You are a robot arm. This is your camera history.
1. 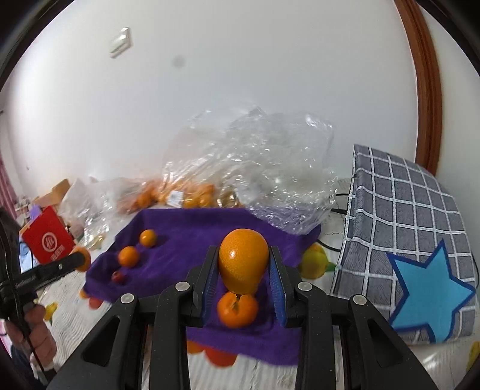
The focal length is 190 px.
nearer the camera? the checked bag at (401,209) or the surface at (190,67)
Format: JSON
{"value": "checked bag at (401,209)"}
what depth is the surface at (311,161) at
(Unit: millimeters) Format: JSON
{"value_mm": 244}
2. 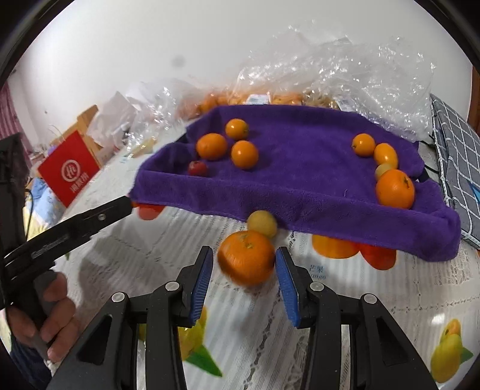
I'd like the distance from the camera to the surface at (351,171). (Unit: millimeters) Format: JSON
{"value_mm": 187}
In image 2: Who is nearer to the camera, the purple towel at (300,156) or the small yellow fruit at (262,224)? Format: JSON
{"value": "small yellow fruit"}
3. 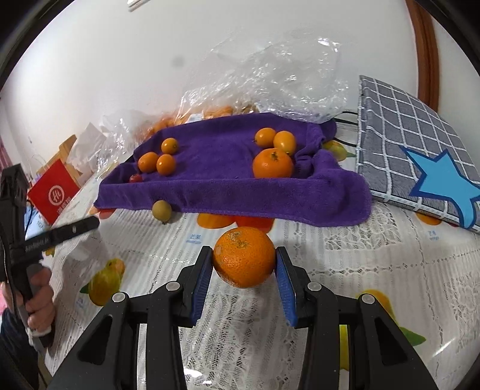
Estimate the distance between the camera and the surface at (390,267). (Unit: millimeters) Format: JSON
{"value_mm": 110}
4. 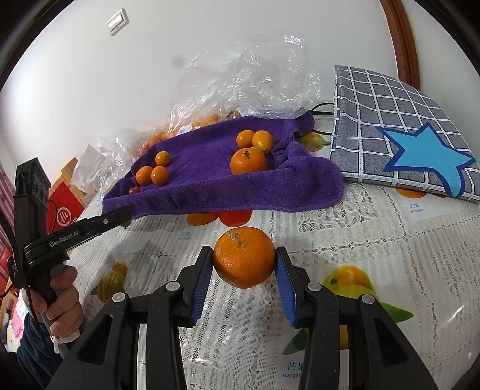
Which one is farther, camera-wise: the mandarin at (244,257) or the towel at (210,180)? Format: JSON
{"value": "towel"}
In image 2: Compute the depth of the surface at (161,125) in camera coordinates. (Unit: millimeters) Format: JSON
{"value_mm": 333}
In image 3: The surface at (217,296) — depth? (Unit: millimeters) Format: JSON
{"value_mm": 130}
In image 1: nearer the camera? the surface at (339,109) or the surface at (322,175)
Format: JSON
{"value": "surface at (322,175)"}
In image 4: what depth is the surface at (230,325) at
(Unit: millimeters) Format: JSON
{"value_mm": 113}
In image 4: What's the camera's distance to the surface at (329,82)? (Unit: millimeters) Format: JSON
{"value_mm": 385}
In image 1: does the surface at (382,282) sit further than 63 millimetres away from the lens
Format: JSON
{"value": true}
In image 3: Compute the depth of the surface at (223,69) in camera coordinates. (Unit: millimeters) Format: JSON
{"value_mm": 369}
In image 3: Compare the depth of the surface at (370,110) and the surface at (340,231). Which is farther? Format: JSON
{"value": "surface at (370,110)"}
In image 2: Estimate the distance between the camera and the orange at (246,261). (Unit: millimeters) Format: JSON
{"value_mm": 113}
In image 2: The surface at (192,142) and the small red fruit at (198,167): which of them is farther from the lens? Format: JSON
{"value": "surface at (192,142)"}
